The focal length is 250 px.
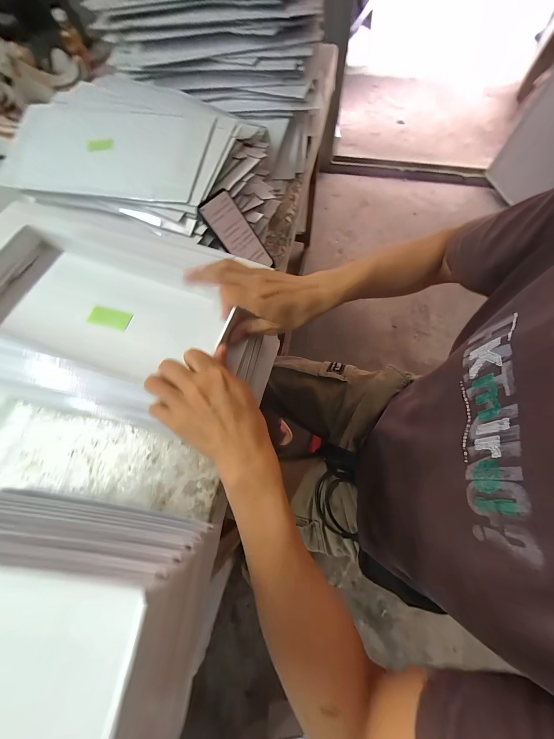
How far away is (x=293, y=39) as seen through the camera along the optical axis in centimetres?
50.8

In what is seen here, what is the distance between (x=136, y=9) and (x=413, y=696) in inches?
42.32

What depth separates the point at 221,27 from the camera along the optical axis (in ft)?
1.699

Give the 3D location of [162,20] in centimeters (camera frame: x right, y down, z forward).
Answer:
(-23.4, -71.3, 51.9)

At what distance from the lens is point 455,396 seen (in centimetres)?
25.8

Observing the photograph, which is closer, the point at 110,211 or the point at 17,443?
the point at 17,443

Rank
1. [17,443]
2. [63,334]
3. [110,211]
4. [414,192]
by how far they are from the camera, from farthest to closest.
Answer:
1. [414,192]
2. [110,211]
3. [17,443]
4. [63,334]

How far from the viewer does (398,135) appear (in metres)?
1.647

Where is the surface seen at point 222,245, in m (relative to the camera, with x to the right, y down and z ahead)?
(-0.100, -0.228, 0.467)

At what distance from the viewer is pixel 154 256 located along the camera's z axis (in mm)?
372

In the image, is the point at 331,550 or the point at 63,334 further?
the point at 331,550

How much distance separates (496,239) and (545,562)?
0.985 feet

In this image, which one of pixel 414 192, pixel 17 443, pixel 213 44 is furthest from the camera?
pixel 414 192

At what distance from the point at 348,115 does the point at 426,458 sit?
223.4 cm

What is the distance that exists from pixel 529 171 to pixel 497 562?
67.54 inches

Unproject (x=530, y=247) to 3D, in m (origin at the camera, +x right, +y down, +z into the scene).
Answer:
(0.241, -0.115, 0.241)

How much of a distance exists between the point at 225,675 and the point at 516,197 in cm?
225.2

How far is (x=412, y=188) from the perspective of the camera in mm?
1559

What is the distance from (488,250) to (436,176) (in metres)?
1.714

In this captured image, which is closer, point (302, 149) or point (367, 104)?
point (302, 149)

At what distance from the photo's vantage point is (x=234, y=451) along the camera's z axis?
0.237 meters

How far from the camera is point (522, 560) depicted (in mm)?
157

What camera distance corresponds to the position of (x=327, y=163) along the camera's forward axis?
1547 millimetres
